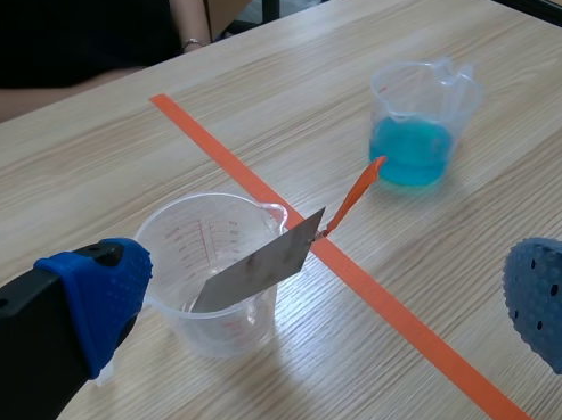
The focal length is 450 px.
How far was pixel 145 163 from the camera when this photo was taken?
45.5 cm

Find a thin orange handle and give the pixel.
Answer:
(356, 195)

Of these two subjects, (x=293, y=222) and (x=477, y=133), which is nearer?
(x=293, y=222)

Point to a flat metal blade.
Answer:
(260, 270)

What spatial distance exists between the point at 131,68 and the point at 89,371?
2.253 ft

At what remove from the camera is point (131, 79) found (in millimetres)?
561

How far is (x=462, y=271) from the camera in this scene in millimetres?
359

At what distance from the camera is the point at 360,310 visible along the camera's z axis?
33.7 cm

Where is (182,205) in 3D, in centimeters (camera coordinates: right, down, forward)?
(-6.4, -0.3, 29.9)

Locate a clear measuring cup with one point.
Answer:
(187, 243)

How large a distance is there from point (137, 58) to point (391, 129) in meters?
0.478

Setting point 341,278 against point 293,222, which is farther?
point 293,222

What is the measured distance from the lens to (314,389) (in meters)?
0.296

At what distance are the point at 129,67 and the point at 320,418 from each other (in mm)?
603

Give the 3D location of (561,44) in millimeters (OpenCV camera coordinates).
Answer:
(381, -225, 610)

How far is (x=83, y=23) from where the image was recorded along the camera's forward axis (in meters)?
0.619

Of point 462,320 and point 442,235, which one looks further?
point 442,235

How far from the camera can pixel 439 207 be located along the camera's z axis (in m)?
0.408

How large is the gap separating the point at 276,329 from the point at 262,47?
416 mm

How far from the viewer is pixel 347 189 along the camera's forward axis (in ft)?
1.398
